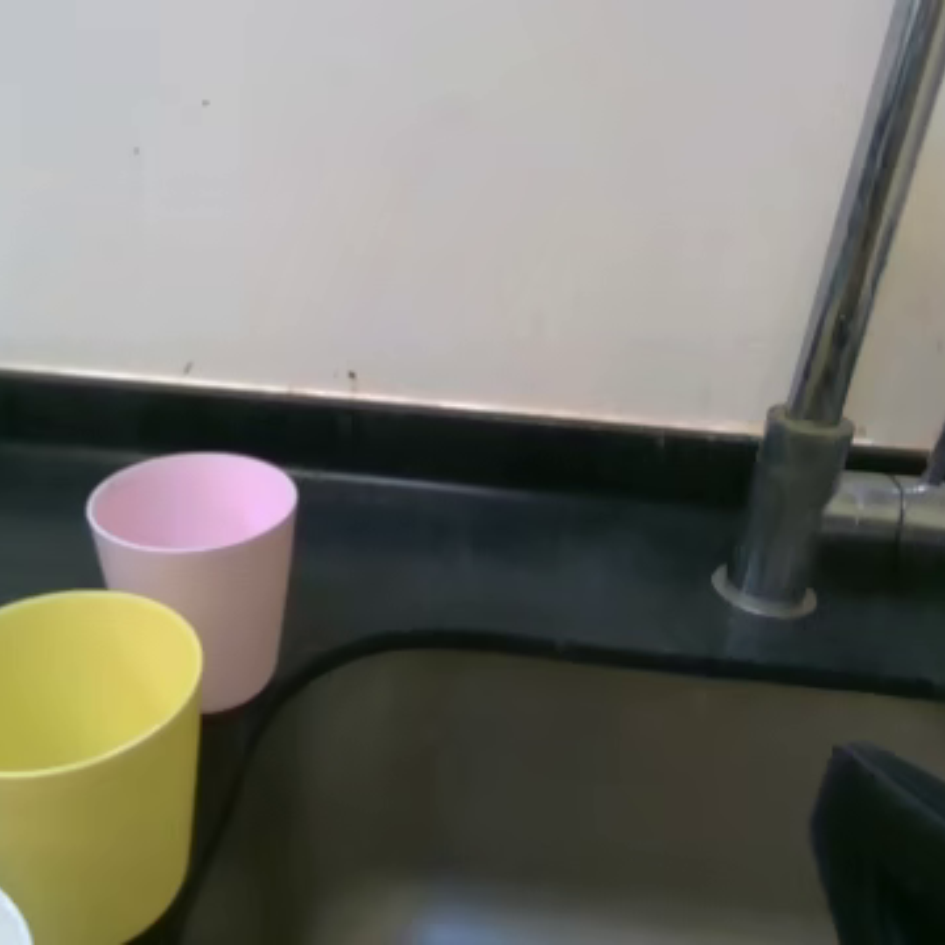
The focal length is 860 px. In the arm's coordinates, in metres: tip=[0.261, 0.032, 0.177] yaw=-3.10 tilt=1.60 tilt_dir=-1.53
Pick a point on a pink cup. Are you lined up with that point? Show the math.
Pink cup: pixel (195, 568)
Going straight down, the gripper lands: below the image
Offset right in the image ≈ -0.071 m
Offset up in the image ≈ 0.166 m
Image right, in the arm's axes = (cos(yaw), sin(yaw)) = (cos(-3.10), sin(-3.10)) = (-0.999, -0.042)
Image up, in the arm's axes = (-sin(yaw), cos(yaw)) = (0.042, -0.999)
Move = offset right × image right + offset up × image up = -0.071 × (-0.999, -0.042) + 0.166 × (0.042, -0.999) = (0.078, -0.163) m
Target = tip + move = (0.261, 0.032) + (0.078, -0.163) = (0.339, -0.131) m
Length of the move = √(0.078² + (-0.163)²) = 0.181 m
Lined up (within 0.02 m)? 0.181 ≥ 0.02, so no
